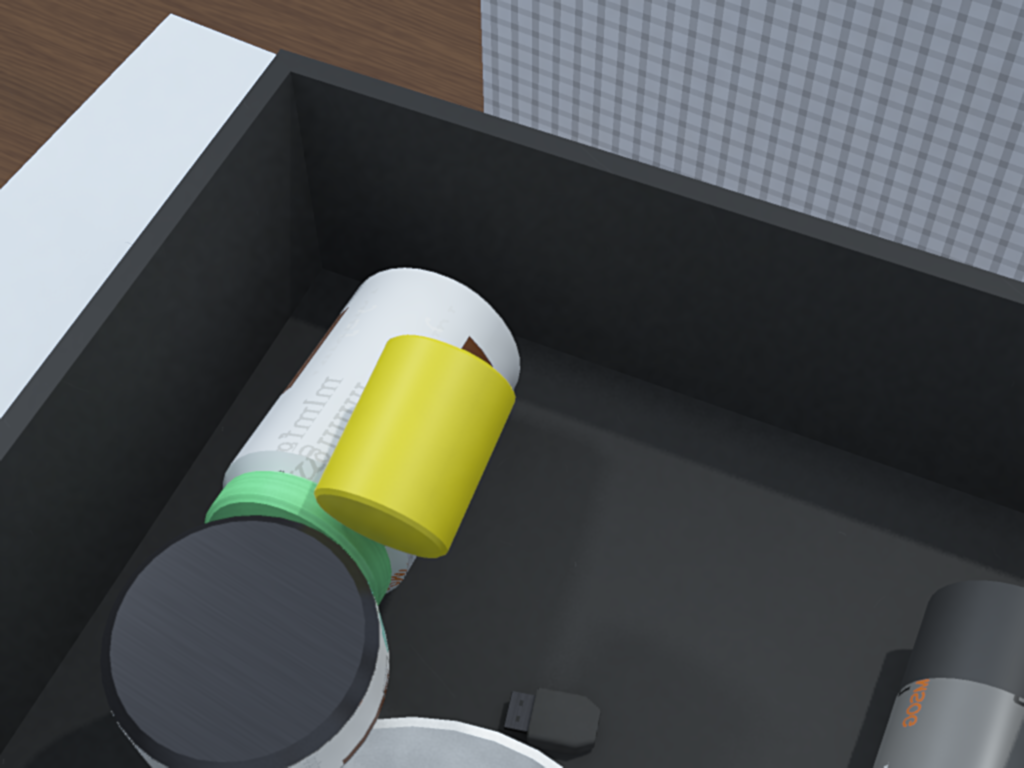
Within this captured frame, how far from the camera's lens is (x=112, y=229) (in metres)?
0.725

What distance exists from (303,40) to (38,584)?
1401mm

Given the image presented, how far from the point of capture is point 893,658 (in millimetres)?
597

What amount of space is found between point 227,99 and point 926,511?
14.92 inches

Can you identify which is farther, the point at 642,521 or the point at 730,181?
the point at 730,181

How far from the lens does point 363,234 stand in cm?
67.5

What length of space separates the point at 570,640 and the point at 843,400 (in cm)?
14.1

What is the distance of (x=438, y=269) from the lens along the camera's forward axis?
0.671 metres

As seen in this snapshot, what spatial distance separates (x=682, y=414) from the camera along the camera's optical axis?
66.1 cm

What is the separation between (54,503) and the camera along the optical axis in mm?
553

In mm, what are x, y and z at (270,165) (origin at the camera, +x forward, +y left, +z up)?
(623, 93, 84)

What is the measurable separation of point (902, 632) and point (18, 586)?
319 mm

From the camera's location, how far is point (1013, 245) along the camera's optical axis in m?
1.105

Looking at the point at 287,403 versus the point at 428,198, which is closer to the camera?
the point at 287,403

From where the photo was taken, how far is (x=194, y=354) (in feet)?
2.023

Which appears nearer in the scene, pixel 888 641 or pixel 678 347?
pixel 888 641

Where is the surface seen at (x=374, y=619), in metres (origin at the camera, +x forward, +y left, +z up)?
(0.489, 0.042, -0.071)
